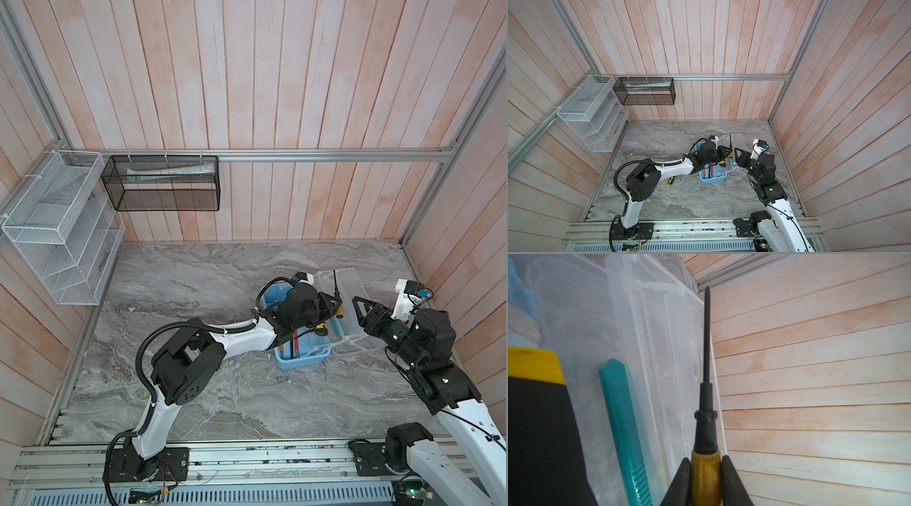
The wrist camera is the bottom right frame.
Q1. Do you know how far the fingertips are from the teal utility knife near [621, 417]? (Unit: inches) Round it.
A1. Approximately 3 in.

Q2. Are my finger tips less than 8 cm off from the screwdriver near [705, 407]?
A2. yep

